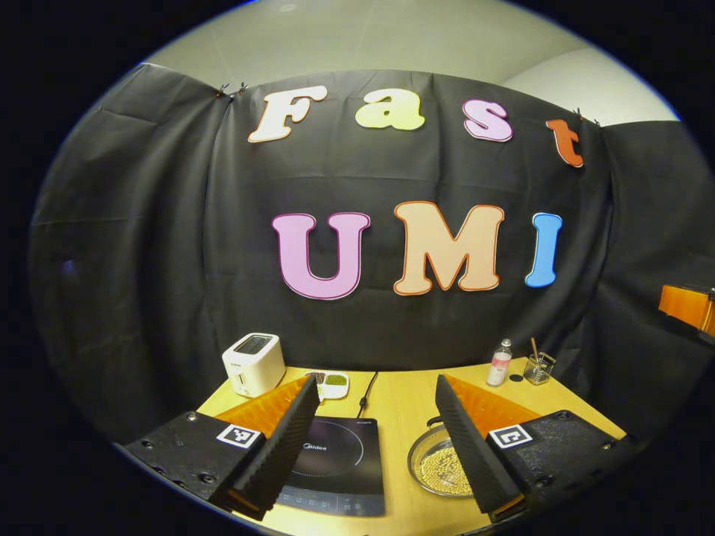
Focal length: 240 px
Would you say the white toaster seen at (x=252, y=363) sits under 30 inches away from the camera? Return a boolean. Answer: True
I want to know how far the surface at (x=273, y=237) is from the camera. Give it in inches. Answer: About 26.9 inches from the camera.
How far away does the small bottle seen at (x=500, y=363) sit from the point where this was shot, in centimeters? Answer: The camera is 54.2 centimeters from the small bottle seen at (x=500, y=363).
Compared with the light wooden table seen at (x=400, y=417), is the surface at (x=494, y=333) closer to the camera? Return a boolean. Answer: False
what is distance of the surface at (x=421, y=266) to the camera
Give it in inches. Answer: Its depth is about 25.8 inches.
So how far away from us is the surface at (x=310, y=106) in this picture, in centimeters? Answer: Maybe 65.3 centimeters.
